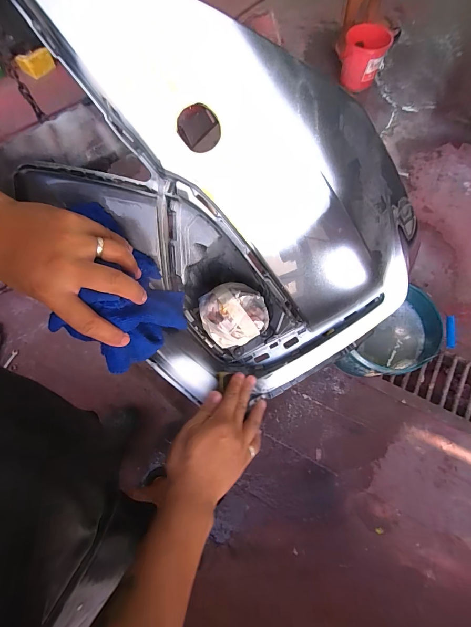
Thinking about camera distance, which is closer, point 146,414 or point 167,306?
point 167,306

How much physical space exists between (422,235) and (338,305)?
132.1 cm

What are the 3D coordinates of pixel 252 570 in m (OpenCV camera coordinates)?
(0.059, 0.885, 1.052)

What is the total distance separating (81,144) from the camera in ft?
1.127

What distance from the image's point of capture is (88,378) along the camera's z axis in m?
1.330

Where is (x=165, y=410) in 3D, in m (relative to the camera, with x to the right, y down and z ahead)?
(-0.260, 0.365, 1.143)

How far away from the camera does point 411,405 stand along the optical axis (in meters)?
1.198

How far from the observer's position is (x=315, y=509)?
108.5 centimetres

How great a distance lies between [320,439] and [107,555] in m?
0.887

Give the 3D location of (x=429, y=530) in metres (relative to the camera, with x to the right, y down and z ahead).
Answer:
(0.666, 0.744, 1.049)

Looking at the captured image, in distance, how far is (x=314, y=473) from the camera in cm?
112.6

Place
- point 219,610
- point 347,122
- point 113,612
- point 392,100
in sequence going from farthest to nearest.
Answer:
point 392,100, point 219,610, point 347,122, point 113,612

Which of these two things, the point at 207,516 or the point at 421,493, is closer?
the point at 207,516

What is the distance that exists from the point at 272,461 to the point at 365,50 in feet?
7.167

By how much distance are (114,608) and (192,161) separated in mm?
540

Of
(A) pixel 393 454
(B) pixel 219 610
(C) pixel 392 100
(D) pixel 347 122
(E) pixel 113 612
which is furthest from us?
(C) pixel 392 100

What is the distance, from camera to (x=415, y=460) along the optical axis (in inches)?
44.56

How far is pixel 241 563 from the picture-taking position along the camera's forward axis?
1.063m

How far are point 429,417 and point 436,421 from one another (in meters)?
0.029

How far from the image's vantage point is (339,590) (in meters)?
1.006

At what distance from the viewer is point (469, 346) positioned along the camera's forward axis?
1295 millimetres

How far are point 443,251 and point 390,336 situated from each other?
0.706 m

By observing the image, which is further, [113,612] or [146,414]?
[146,414]
